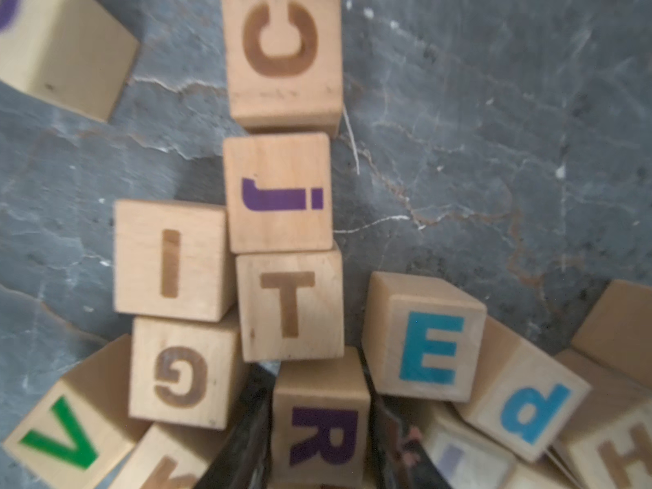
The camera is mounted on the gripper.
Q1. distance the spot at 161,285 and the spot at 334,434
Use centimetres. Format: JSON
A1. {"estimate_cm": 6.3}

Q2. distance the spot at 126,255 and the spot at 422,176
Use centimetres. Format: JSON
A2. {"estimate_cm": 9.7}

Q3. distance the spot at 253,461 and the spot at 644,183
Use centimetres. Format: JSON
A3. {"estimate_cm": 16.0}

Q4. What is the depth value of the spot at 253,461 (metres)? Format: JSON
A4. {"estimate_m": 0.071}

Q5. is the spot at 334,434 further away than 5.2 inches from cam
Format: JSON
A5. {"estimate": false}

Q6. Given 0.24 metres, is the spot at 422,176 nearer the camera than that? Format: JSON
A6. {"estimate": true}

